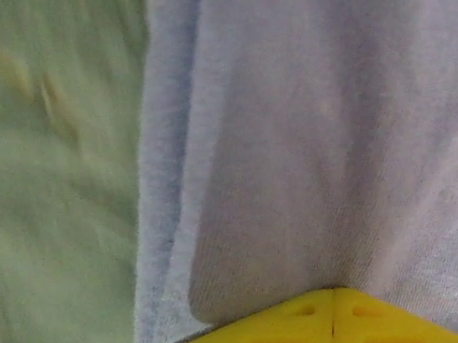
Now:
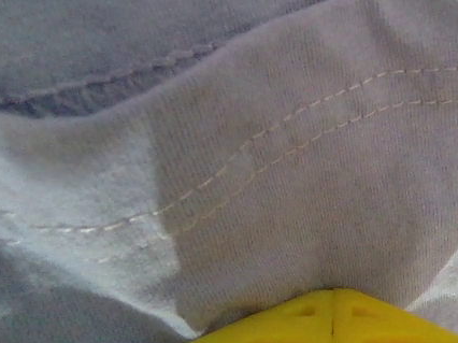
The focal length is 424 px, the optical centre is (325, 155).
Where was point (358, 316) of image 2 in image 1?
on the gripper
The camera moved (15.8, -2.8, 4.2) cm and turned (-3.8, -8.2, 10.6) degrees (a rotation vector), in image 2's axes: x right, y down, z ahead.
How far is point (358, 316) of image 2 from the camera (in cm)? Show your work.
In image 1: it moves with the camera, so can't triangulate
Estimated depth: about 7.6 cm
